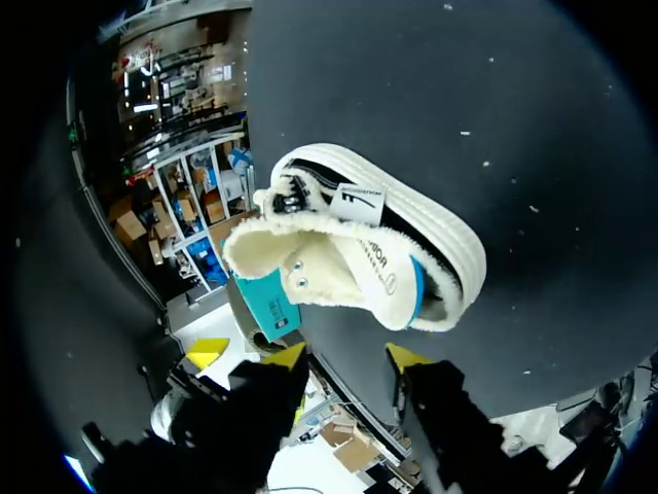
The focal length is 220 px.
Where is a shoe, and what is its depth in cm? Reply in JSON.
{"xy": [412, 268], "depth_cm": 11.8}
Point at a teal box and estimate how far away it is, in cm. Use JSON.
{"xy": [278, 318], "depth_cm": 64.4}
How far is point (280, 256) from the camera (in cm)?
19.6
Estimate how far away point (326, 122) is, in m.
0.194
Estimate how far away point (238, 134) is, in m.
1.974
